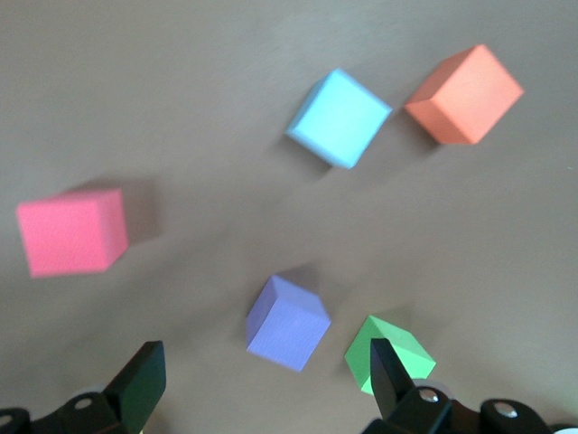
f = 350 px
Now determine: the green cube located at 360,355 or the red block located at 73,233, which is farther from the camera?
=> That would be the green cube.
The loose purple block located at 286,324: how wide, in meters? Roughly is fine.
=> It measures about 0.08 m.
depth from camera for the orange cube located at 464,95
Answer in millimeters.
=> Close to 304 mm.
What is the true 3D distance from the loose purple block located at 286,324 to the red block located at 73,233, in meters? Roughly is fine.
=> 0.20 m
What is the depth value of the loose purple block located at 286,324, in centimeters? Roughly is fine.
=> The depth is 33 cm.
